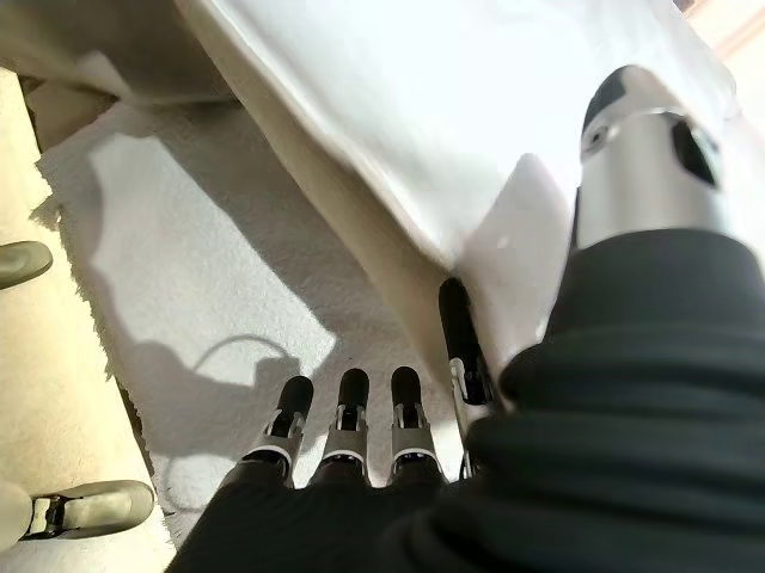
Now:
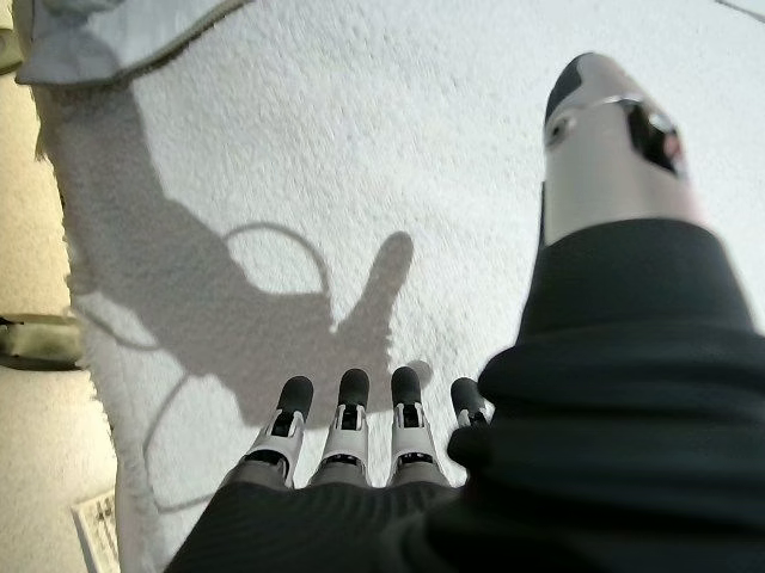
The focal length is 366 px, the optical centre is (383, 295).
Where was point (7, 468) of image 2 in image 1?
out of view
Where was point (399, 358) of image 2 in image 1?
hidden
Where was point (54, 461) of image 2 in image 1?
out of view
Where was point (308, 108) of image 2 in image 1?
[322, 331]
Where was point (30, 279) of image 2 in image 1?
[77, 454]
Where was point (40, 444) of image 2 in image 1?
out of view
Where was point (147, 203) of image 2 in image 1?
[216, 408]
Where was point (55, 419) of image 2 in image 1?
out of view
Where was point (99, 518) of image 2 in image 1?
out of view
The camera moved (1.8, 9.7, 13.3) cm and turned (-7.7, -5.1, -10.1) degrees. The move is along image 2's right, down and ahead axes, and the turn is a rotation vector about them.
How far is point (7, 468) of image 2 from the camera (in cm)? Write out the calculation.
Match in image 1: out of view, so can't triangulate
Depth by eye ≈ 39.8 cm
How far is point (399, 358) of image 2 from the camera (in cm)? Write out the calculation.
Match in image 1: hidden, so can't triangulate
Depth by eye ≈ 22.8 cm
